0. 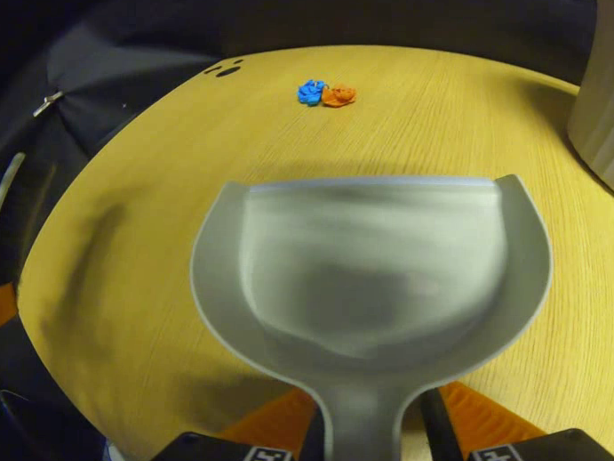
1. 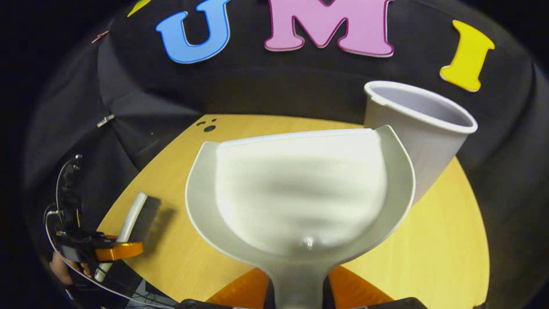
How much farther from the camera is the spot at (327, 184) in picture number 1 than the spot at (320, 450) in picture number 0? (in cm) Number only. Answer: 9
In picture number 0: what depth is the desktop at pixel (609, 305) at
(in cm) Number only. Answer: 10
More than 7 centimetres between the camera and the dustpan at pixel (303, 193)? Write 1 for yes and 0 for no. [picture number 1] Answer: 1
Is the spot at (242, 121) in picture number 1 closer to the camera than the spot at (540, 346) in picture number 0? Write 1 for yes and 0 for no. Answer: 0
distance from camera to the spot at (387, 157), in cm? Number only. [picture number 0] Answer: 22
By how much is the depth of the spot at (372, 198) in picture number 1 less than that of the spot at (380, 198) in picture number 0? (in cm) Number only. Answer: 3
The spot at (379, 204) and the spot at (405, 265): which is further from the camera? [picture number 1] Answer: spot at (405, 265)
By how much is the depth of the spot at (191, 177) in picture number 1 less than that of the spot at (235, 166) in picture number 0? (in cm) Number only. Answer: 10
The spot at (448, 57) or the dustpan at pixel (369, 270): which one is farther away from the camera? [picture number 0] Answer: spot at (448, 57)
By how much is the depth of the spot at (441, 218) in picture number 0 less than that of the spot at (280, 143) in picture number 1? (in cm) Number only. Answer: 3
